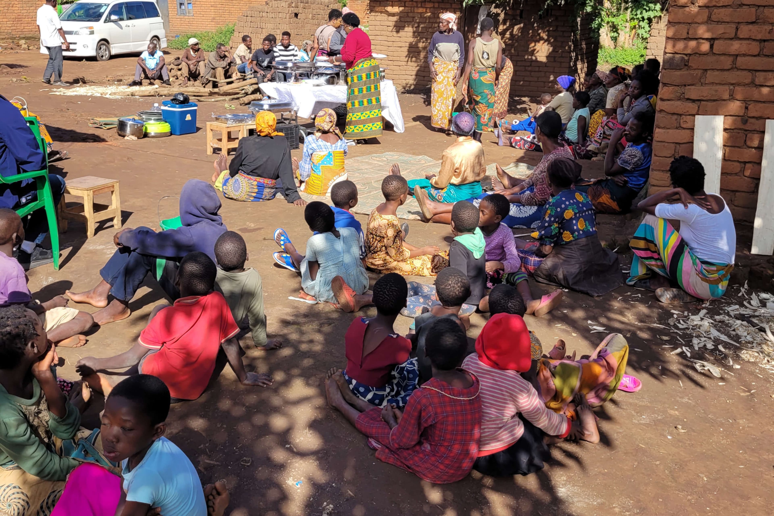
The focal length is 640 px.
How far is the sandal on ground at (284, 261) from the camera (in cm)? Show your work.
Edge pixels: (272, 255), (299, 268)
Real size ≈ 26.0 cm
Size in pixels = √((299 − 272)² + (268 − 255)²) = 30 px
Depth = focal length × real size ÷ size in pixels = 640 × 26.0 ÷ 30 = 554.7 cm
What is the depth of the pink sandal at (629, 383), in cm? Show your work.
Edge pixels: (620, 381), (641, 387)
Real size ≈ 13.6 cm
Size in pixels = √((641 − 620)² + (387 − 381)²) = 22 px
Depth = focal length × real size ÷ size in pixels = 640 × 13.6 ÷ 22 = 395.6 cm
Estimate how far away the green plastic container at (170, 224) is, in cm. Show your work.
Edge pixels: (160, 226), (181, 221)
Real size ≈ 17.5 cm
Size in pixels = √((181 − 160)² + (226 − 221)²) = 22 px
Depth = focal length × real size ÷ size in pixels = 640 × 17.5 ÷ 22 = 509.1 cm
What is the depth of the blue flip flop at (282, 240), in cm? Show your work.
Edge pixels: (275, 230), (285, 250)
Real size ≈ 19.8 cm
Size in pixels = √((285 − 275)² + (250 − 230)²) = 22 px
Depth = focal length × real size ÷ size in pixels = 640 × 19.8 ÷ 22 = 576.0 cm
